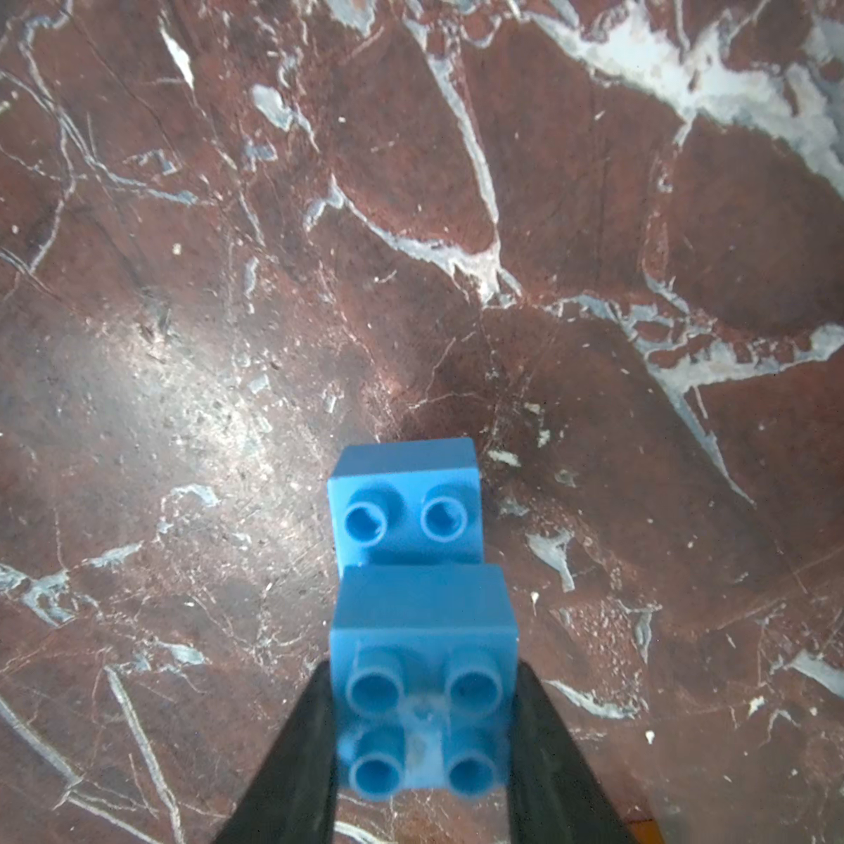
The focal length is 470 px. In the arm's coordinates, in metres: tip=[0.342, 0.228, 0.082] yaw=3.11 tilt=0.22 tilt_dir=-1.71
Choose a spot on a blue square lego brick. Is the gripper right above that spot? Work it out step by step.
Blue square lego brick: at (424, 640)
Where the gripper would land: (423, 685)
Gap right in the picture ≈ -0.001 m
Gap up in the picture ≈ 0.020 m
Picture right, in the arm's axes = (cos(yaw), sin(yaw)) = (cos(3.11), sin(3.11)) = (-1.000, 0.032)
Picture up, in the arm's axes = (-sin(yaw), cos(yaw)) = (-0.032, -1.000)
Move = gap right × picture right + gap up × picture up = -0.001 × (-1.000, 0.032) + 0.020 × (-0.032, -1.000) = (0.000, -0.020) m
Goal = tip + move = (0.342, 0.228) + (0.000, -0.020) = (0.342, 0.208) m
Length of the move = √(0.000² + (-0.020)²) = 0.02000 m
Lined up (within 0.02 m)? 0.02000 ≥ 0.02, so no
